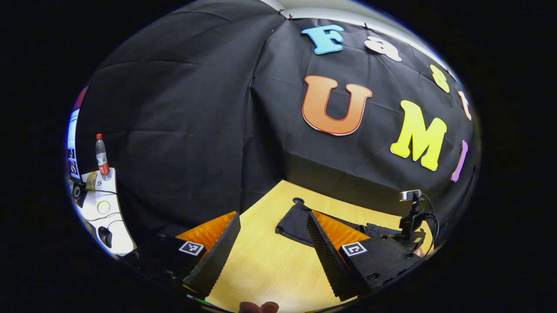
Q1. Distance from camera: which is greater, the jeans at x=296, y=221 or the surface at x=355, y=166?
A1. The surface at x=355, y=166

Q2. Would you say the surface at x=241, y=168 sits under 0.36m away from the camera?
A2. No

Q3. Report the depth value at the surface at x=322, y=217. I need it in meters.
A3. About 0.127m

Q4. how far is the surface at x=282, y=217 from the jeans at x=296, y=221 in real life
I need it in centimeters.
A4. About 5.7cm

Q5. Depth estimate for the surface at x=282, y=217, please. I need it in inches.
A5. About 18.6in

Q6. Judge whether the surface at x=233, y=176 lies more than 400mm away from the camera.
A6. Yes

